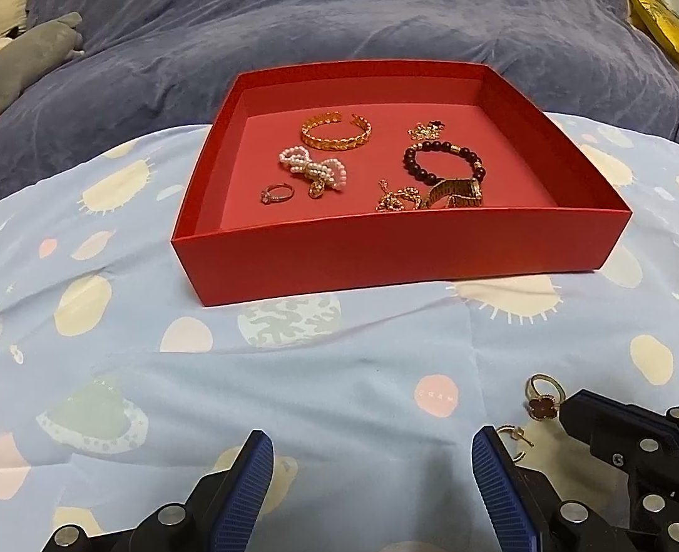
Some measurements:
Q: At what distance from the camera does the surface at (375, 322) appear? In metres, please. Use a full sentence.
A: The distance between the lens and the surface at (375, 322) is 0.182 m.
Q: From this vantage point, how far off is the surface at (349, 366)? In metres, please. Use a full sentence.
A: The estimated depth of the surface at (349, 366) from the camera is 0.169 m.
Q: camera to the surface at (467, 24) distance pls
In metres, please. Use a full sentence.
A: The distance between the lens and the surface at (467, 24) is 0.720 m.
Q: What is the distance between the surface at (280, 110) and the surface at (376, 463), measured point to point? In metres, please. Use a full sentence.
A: The segment joining the surface at (280, 110) and the surface at (376, 463) has a length of 0.326 m.
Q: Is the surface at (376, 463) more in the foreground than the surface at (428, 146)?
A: yes
